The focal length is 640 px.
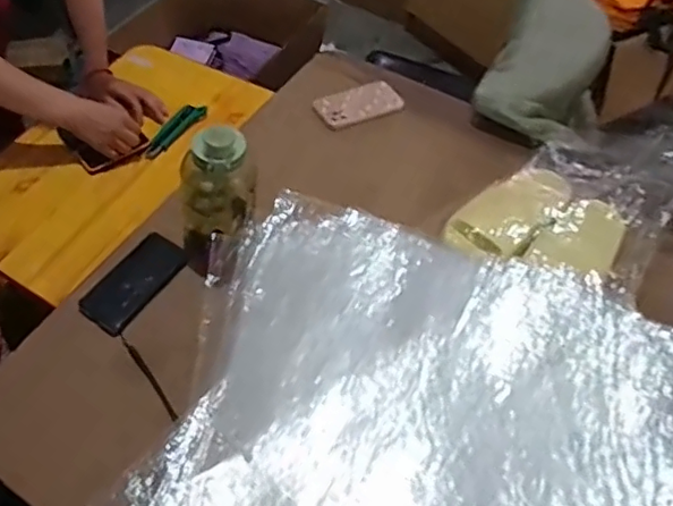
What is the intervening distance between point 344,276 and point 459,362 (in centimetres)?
12.0

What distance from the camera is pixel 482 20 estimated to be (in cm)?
256.6

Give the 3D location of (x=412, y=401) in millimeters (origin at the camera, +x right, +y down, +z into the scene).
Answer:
(57, 119, 573)

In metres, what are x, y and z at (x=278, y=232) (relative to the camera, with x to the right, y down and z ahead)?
(-0.058, -0.021, 0.609)

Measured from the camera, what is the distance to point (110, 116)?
1040 millimetres

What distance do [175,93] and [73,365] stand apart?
0.618 m

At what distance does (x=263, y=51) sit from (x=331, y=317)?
4.832 ft

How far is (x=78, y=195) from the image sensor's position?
3.413ft

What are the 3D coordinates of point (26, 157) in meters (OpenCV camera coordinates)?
(-0.562, -0.171, 1.065)

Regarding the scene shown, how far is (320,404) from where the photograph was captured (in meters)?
0.554

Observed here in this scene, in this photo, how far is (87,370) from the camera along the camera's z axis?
855 mm

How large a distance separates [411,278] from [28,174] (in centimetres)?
75.6

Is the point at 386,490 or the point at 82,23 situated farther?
the point at 82,23

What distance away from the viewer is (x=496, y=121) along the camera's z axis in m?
1.265

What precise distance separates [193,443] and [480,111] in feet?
2.983

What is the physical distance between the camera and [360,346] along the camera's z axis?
59.0 centimetres

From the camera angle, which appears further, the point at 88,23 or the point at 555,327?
the point at 88,23

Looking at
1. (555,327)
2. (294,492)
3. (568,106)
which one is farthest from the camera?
(568,106)

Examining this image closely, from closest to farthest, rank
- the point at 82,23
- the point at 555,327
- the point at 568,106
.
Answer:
the point at 555,327, the point at 82,23, the point at 568,106

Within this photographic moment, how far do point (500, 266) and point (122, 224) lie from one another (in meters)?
0.633

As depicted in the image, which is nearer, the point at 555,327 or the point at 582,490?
the point at 582,490

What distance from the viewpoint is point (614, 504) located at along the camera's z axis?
1.783ft

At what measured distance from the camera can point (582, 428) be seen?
575mm
